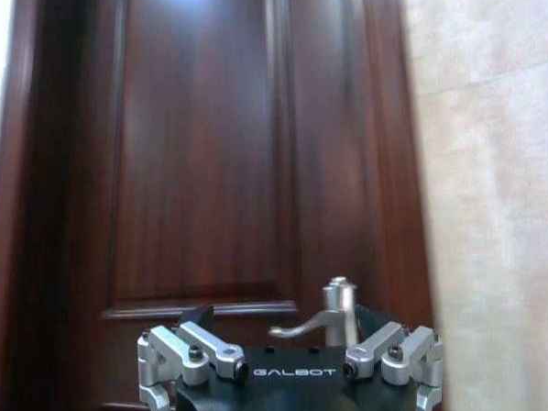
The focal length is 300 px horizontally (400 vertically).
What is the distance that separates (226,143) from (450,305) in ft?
1.38

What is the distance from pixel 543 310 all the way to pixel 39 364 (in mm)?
835

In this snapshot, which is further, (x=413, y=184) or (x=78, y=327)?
(x=78, y=327)

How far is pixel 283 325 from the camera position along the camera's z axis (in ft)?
1.61

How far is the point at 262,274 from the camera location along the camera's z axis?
0.52m

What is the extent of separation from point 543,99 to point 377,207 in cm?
20.9

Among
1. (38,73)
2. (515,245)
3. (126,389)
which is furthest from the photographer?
(38,73)

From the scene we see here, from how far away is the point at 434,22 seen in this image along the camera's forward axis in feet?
1.34

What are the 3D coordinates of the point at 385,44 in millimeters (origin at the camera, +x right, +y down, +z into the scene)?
(148, -160, 400)

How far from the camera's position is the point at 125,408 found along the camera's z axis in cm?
55.2

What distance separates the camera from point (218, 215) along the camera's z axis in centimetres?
56.4

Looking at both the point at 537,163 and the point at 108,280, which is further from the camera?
the point at 108,280

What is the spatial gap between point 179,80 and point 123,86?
0.493ft

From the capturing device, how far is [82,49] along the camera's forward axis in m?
0.75

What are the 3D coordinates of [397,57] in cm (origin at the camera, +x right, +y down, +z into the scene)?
(16.0, -14.4, 39.1)

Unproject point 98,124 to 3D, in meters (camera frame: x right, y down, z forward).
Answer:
(-0.408, -0.141, 0.691)

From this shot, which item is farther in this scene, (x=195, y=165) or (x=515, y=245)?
(x=195, y=165)

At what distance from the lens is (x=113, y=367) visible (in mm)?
574

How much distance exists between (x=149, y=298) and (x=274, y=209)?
11.06 inches

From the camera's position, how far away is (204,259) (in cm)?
55.7

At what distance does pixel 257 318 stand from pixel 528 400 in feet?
1.15

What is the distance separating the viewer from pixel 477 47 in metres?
0.39

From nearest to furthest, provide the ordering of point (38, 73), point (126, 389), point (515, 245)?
point (515, 245) < point (126, 389) < point (38, 73)
